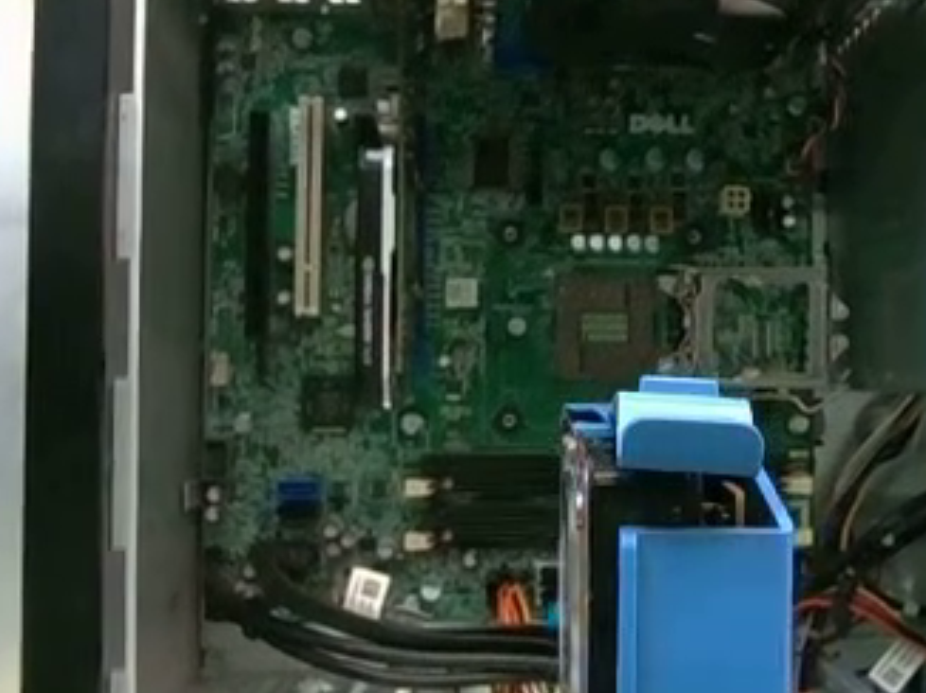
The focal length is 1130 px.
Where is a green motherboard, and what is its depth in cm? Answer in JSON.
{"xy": [464, 239], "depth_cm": 45.2}
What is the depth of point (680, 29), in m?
0.366
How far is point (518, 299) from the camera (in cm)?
45.3
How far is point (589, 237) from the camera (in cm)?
45.5
